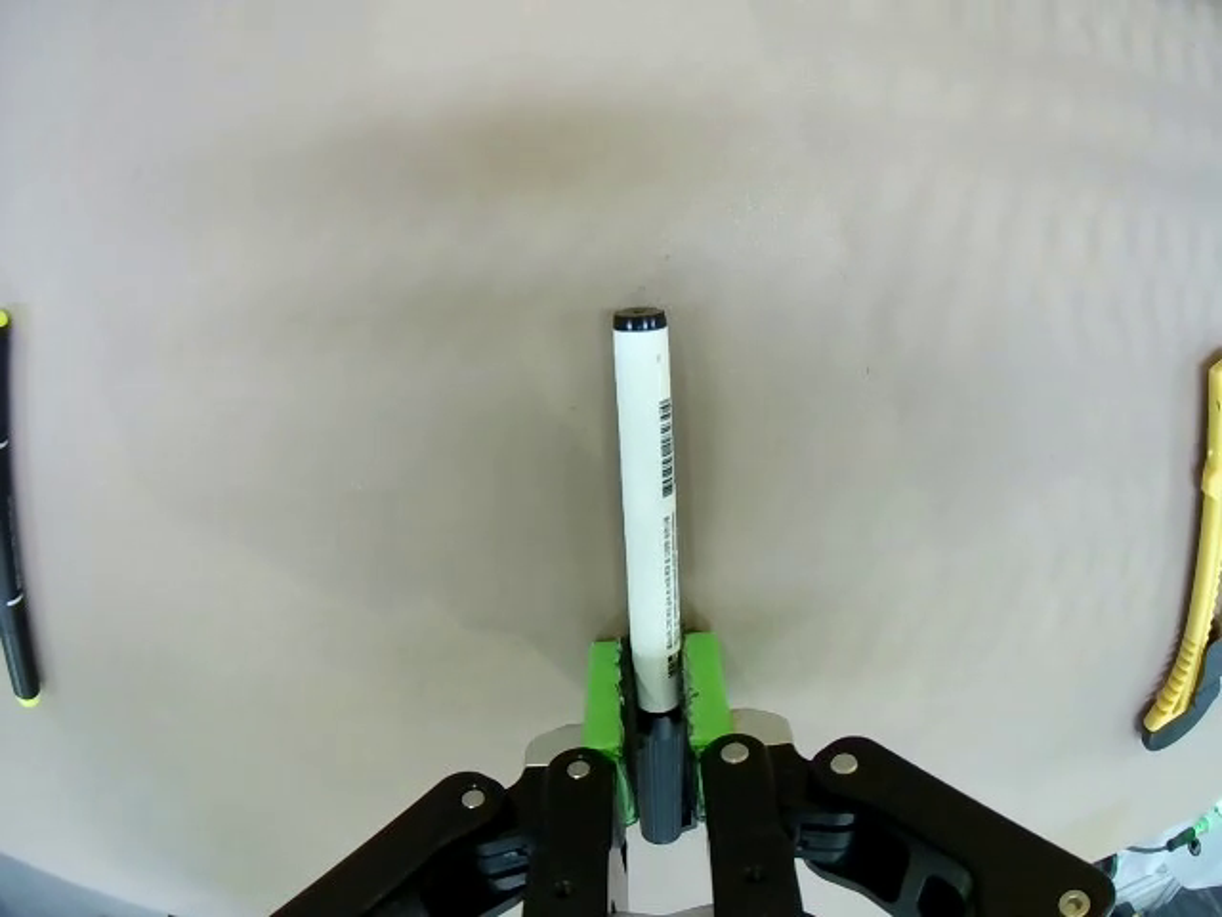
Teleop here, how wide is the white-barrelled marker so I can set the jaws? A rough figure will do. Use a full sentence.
Width-wise, the white-barrelled marker comes in at 1 cm.
